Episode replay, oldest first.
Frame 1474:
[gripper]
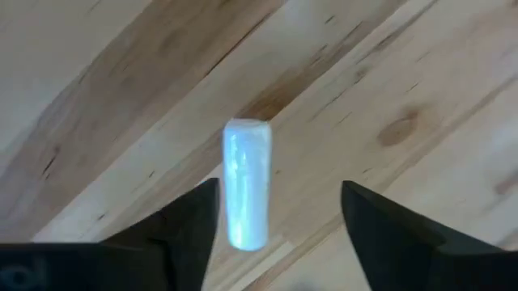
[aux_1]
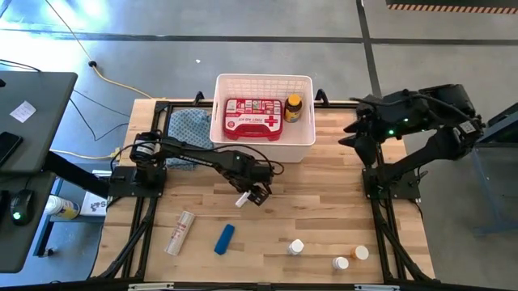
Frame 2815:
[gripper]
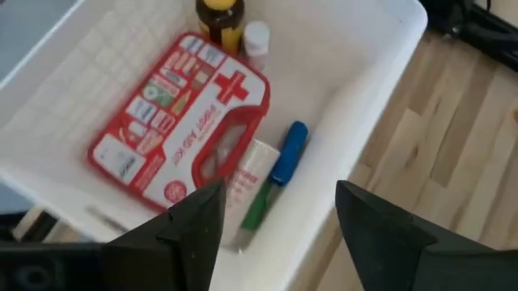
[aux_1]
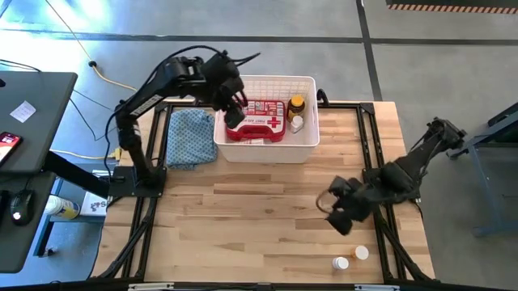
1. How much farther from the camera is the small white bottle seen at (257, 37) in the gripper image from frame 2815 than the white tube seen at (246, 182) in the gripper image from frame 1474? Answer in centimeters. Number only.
24.9
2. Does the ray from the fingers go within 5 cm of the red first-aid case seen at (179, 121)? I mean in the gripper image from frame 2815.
No.
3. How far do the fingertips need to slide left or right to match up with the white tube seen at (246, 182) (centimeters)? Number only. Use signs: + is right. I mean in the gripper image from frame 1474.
-1.8
